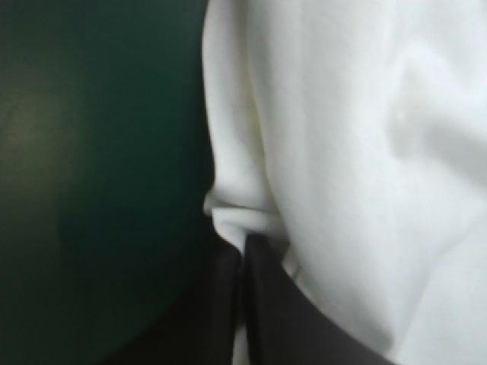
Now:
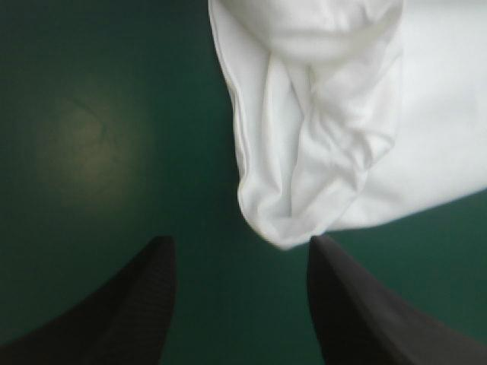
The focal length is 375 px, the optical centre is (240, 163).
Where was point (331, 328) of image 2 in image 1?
on the gripper
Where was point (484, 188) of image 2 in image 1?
out of view
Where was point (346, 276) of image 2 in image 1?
on the gripper
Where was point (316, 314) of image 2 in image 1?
on the gripper
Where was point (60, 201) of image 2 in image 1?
out of view
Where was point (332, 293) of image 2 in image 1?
on the gripper
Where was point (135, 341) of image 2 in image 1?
on the gripper
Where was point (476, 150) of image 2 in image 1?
out of view
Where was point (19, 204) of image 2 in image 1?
out of view
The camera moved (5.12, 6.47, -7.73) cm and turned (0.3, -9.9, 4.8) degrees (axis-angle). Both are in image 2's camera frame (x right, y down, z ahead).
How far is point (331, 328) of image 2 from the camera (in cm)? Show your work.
Match in image 1: it moves with the camera, so can't triangulate
Estimated depth ≈ 9.5 cm
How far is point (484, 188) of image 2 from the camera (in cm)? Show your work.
Match in image 1: out of view, so can't triangulate
Estimated depth ≈ 21.0 cm
